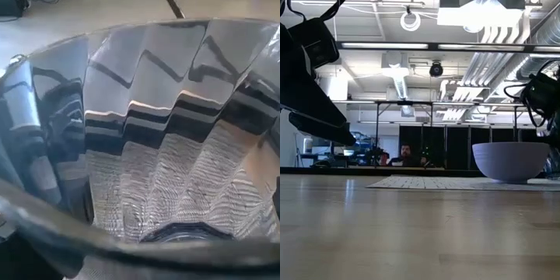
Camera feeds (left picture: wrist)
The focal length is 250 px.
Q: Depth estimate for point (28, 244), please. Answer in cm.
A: 6.8 centimetres
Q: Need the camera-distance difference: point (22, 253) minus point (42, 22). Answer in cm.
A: -210.6 centimetres
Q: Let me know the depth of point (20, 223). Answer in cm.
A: 6.6 centimetres
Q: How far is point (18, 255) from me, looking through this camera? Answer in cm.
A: 6.4 centimetres
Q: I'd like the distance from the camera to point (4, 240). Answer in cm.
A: 5.9 centimetres
